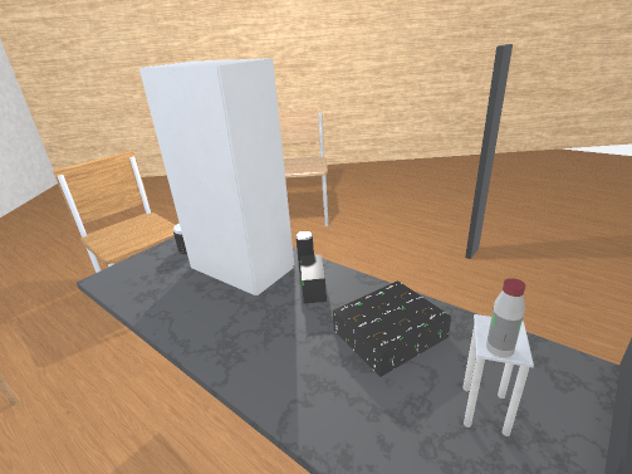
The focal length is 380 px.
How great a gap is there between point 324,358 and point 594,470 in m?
0.528

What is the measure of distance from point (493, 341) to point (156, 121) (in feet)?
3.240

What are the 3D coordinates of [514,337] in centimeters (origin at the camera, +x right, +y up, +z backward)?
(31.6, -16.1, -60.8)

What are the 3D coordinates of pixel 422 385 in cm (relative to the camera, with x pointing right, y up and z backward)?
(23.0, -32.1, -81.9)

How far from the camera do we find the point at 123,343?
1992 mm

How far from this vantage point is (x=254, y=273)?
1101mm

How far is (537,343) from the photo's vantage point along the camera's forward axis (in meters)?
0.905

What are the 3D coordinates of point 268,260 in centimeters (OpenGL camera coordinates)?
(-14.5, -7.3, -114.0)

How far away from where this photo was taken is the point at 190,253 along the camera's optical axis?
1.259 m

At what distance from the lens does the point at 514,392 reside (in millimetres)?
659

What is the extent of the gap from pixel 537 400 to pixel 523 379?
19.3 centimetres

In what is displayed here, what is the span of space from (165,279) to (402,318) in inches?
30.84

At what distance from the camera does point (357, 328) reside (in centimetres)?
88.7

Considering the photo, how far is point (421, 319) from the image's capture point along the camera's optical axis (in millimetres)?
901

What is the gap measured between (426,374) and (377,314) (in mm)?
170

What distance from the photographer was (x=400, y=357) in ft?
2.807

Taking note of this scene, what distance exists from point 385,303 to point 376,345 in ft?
0.488

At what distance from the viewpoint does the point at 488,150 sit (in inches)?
85.42
